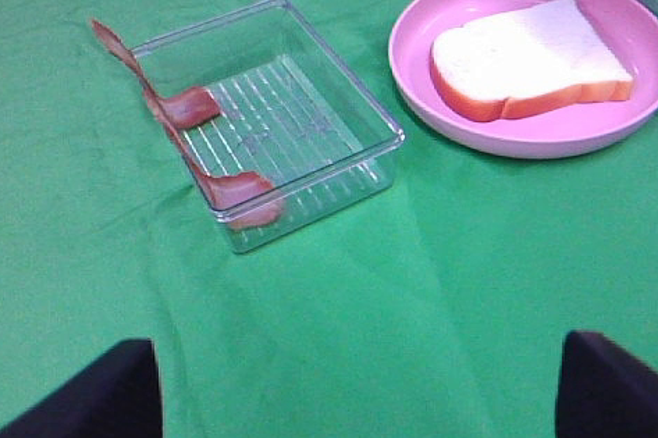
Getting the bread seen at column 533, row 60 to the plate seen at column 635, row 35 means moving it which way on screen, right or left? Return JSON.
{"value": "right"}
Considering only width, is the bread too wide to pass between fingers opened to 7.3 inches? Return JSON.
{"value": false}
